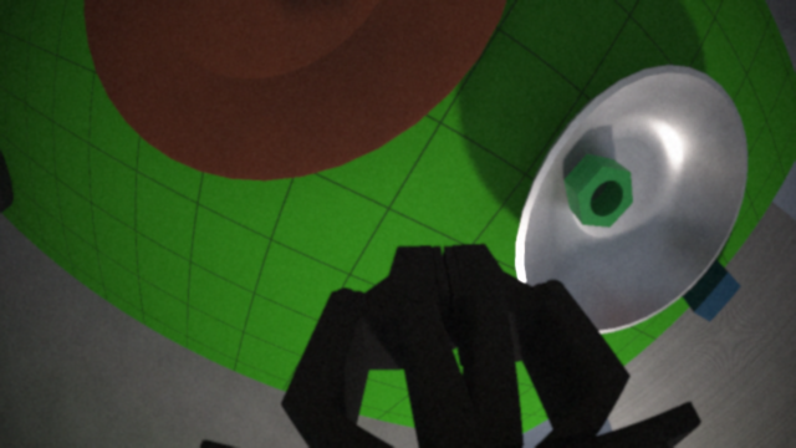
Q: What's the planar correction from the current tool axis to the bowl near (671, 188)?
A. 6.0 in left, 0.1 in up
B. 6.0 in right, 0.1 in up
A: B. 6.0 in right, 0.1 in up
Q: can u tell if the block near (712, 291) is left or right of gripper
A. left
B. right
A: B. right
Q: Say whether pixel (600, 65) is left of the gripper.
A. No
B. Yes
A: A. No
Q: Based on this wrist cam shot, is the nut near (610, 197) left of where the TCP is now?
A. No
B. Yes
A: A. No
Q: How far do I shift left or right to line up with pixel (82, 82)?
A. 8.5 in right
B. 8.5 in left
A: B. 8.5 in left
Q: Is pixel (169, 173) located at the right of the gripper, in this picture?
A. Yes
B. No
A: B. No
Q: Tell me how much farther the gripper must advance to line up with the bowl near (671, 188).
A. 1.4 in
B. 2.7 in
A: B. 2.7 in
